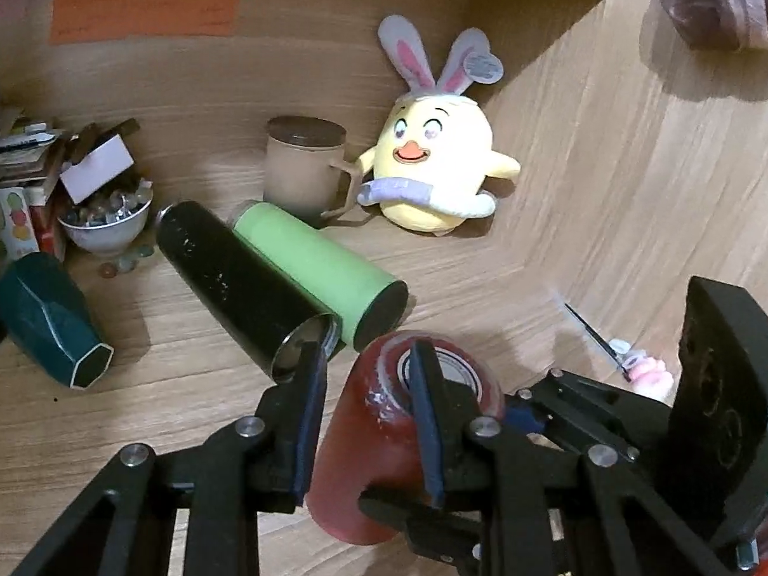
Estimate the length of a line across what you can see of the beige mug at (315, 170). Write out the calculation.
True size ≈ 9.8 cm
Opposite edges: (264, 168), (351, 172)
Apparent size = √((351 - 264)² + (172 - 168)²) = 87 px
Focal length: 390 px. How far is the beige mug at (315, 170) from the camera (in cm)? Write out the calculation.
Depth = focal length × true size / apparent size = 390 × 9.8 / 87 = 43.9 cm
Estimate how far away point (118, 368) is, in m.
0.241
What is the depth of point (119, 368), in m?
0.242
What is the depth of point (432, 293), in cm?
40.2
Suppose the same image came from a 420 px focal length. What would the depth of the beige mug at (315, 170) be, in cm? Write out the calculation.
Depth = focal length × true size / apparent size = 420 × 9.8 / 87 = 47.3 cm
